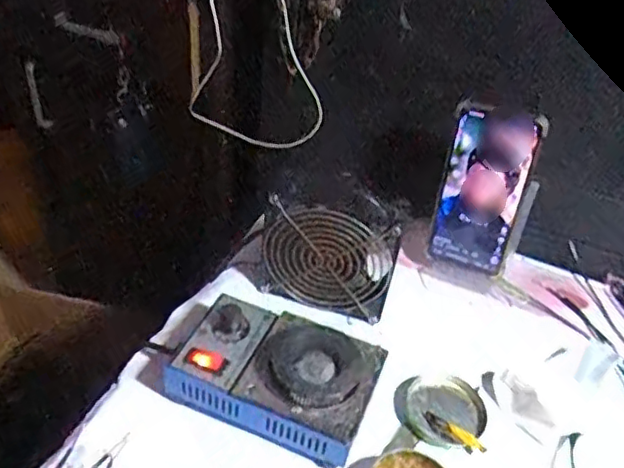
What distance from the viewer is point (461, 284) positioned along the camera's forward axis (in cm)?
63.1

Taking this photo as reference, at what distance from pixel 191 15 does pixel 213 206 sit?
322 millimetres

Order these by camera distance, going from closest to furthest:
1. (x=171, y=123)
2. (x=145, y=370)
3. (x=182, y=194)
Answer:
(x=145, y=370)
(x=171, y=123)
(x=182, y=194)

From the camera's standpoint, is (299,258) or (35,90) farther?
(35,90)

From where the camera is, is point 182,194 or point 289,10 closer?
point 289,10

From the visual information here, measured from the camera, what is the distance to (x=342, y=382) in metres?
0.47

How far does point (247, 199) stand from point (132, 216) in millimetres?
168

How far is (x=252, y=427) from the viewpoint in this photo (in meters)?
0.46

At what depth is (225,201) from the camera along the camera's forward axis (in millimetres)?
940

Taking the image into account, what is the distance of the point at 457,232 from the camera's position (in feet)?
2.00

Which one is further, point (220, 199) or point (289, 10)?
point (220, 199)

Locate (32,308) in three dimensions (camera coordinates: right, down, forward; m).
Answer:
(-0.421, 0.112, 0.951)

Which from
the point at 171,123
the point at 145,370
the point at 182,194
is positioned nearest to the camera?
the point at 145,370

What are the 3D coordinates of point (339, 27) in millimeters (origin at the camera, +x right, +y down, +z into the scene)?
(28, -207, 634)

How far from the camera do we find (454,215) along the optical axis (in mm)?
605

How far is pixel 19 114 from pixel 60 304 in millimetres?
288

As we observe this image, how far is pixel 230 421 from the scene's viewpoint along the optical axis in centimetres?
47.0

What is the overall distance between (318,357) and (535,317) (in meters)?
0.24

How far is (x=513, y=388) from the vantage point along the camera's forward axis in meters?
0.52

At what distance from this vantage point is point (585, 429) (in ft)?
1.66

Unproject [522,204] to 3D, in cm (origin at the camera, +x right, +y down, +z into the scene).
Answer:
(19.8, -2.8, 59.3)

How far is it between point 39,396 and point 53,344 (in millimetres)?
111

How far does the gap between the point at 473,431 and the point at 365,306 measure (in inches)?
5.62
